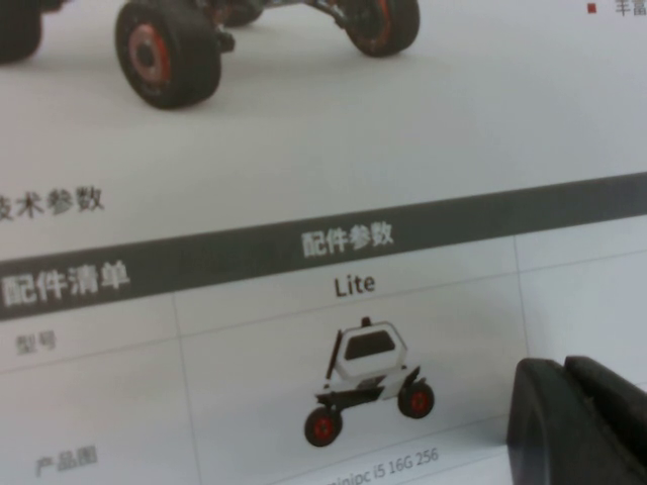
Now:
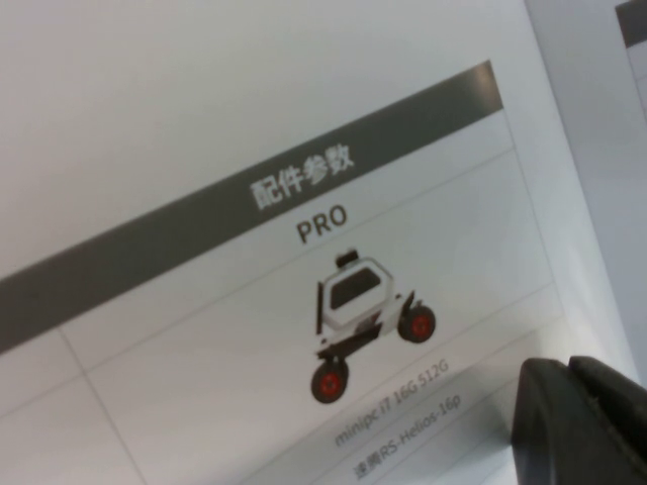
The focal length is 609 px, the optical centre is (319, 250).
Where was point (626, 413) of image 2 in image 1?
on the gripper
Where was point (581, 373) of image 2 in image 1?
on the gripper
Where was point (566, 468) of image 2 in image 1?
on the gripper
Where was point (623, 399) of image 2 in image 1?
on the gripper
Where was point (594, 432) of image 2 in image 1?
on the gripper
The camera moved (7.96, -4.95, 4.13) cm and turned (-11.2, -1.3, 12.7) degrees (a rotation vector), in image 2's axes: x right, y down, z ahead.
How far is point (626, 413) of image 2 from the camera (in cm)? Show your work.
In image 1: it moves with the camera, so can't triangulate
Estimated depth ≈ 9.0 cm
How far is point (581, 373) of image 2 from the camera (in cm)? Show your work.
In image 1: it moves with the camera, so can't triangulate
Estimated depth ≈ 10.4 cm
